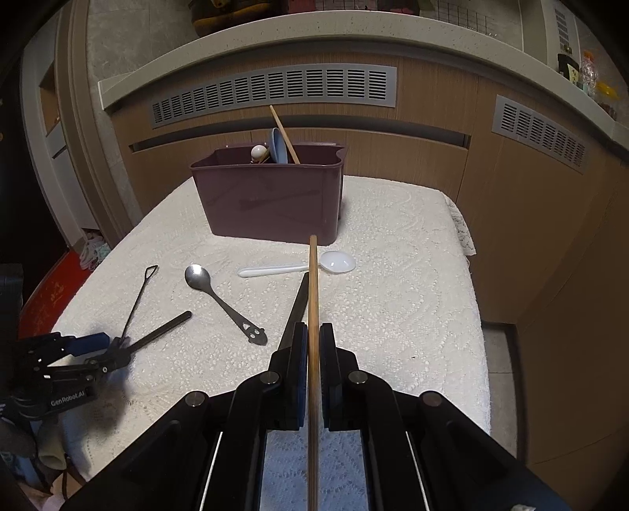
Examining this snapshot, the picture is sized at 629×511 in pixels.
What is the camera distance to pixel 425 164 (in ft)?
1.302

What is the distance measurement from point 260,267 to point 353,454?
20.9 cm

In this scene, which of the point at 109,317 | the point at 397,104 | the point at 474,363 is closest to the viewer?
the point at 474,363

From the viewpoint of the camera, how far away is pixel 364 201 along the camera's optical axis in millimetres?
374

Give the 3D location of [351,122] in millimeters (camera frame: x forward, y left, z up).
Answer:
(390, -72, 269)

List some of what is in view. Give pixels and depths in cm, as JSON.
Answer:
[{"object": "wooden chopstick", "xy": [313, 283], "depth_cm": 14.6}, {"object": "white plastic spoon", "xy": [299, 266], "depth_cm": 26.8}, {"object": "purple utensil bin", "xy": [271, 197], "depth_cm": 25.9}, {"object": "silver spoon", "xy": [220, 299], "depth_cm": 23.9}]

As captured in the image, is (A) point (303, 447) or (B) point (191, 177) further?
(B) point (191, 177)

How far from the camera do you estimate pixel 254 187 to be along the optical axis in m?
0.254

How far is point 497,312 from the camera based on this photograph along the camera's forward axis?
0.599 meters

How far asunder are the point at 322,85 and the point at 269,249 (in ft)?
1.037

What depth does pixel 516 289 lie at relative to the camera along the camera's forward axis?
1.694 feet

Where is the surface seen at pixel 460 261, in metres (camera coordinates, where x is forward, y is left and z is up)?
(0.267, -0.188, 0.007)

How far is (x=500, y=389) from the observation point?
0.549m

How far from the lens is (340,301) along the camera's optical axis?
0.234 metres

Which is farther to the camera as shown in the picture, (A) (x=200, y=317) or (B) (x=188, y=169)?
(B) (x=188, y=169)

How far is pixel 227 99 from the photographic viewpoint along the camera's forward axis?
1.286 feet

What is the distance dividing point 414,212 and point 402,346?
0.233m
